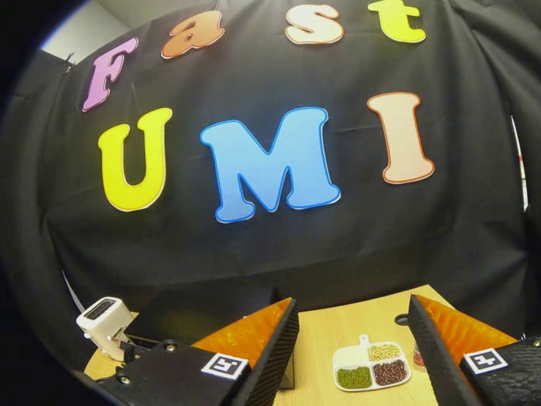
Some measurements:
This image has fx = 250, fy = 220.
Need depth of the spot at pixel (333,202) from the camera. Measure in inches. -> 24.6 inches
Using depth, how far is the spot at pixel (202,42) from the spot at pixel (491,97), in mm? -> 970 millimetres
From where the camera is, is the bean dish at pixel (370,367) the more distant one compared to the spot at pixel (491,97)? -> no
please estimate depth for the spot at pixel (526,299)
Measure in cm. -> 40.3 centimetres
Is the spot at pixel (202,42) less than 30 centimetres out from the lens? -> no
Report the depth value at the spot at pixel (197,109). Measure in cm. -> 62.8 centimetres
